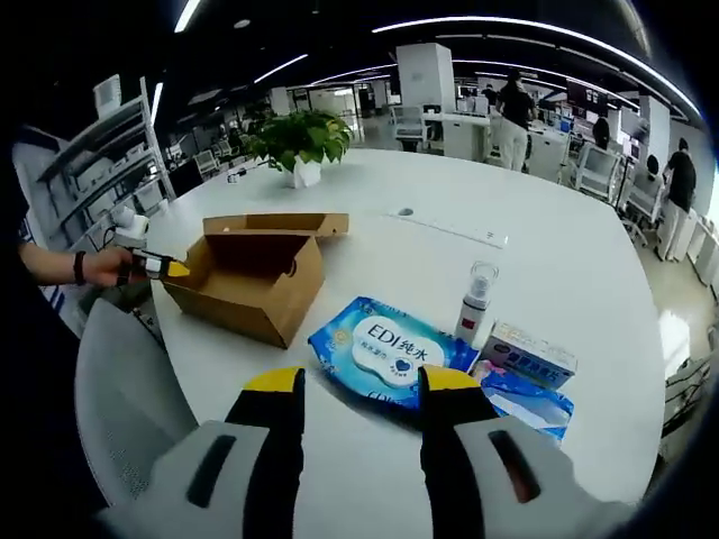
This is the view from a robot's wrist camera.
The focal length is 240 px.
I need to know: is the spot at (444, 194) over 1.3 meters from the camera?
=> No
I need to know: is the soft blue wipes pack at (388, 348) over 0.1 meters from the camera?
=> Yes
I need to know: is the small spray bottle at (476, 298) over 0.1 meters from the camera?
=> Yes
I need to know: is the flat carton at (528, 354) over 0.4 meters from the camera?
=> No
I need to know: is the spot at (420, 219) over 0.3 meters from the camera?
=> Yes
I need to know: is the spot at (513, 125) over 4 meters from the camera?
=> No
